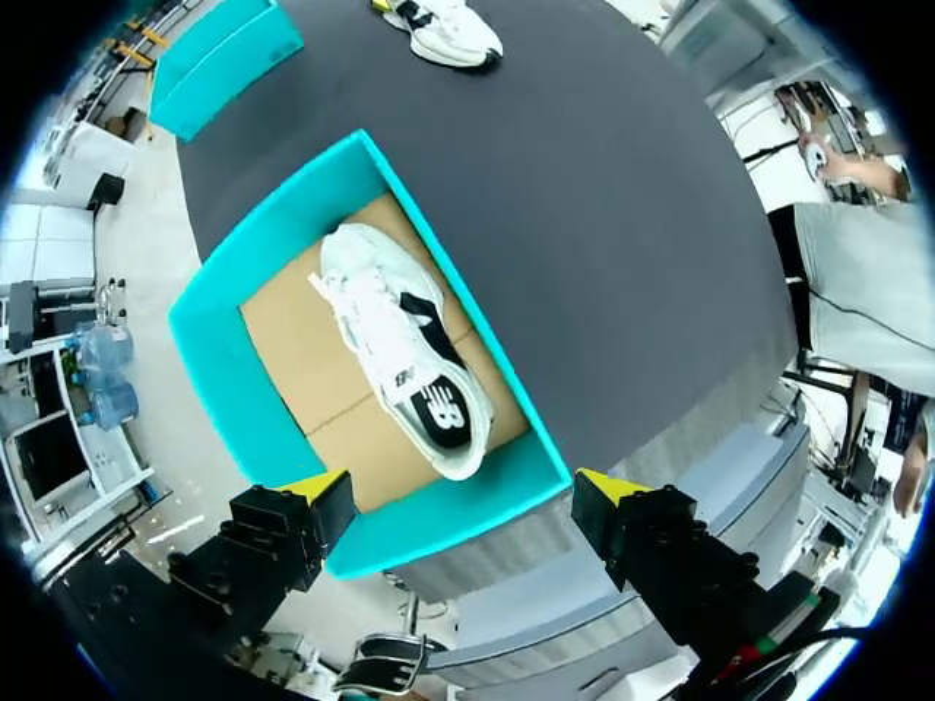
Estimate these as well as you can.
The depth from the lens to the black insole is 33.5 centimeters.
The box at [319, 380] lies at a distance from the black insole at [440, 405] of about 17.4 centimeters.
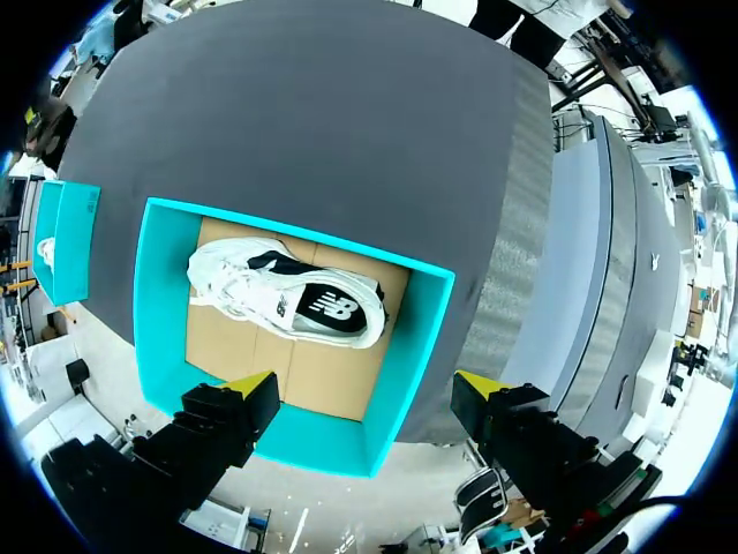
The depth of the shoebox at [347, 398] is 38.4 centimeters.
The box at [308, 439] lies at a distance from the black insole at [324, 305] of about 21.3 centimeters.
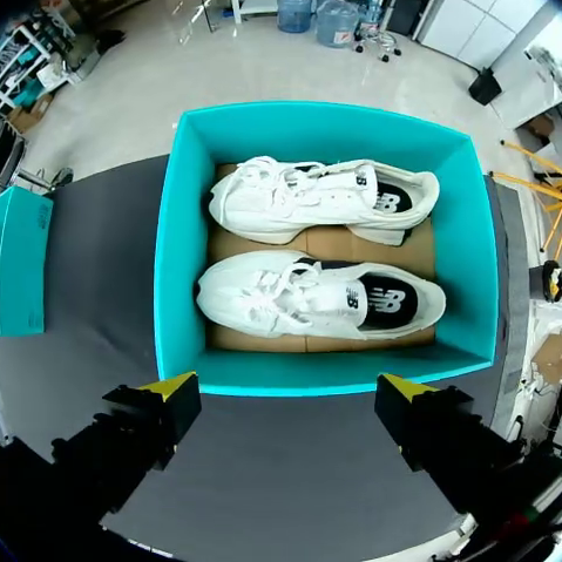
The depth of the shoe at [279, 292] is 24.5 centimeters.
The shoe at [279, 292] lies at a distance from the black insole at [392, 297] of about 14.7 centimeters.
